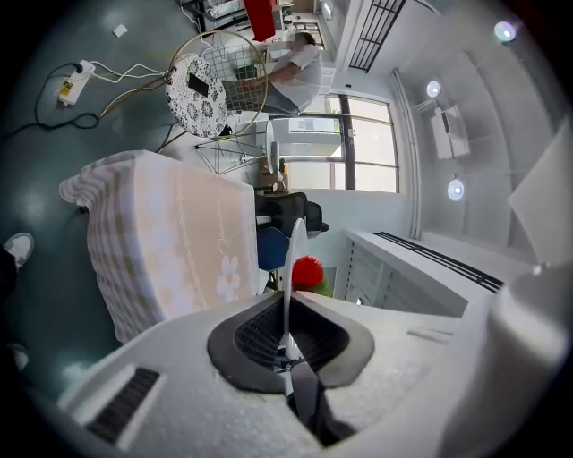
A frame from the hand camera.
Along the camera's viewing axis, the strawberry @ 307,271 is 0.12 metres out.
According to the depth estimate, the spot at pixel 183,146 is 0.84 metres from the camera.
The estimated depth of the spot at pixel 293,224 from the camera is 1.38 metres.
